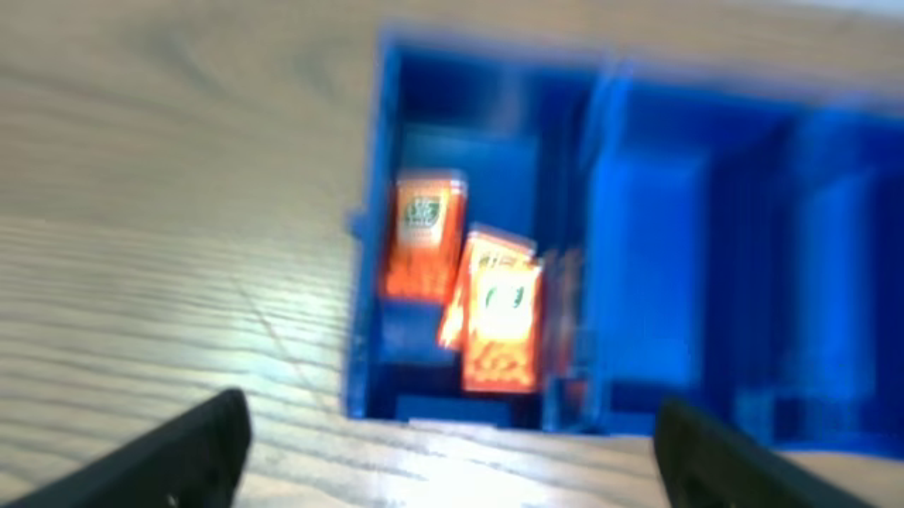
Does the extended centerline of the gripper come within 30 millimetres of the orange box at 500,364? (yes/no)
no
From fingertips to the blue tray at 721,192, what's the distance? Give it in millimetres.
240
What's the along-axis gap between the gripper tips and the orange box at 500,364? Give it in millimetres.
115
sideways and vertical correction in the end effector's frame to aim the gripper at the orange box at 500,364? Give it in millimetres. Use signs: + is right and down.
[22, 79]
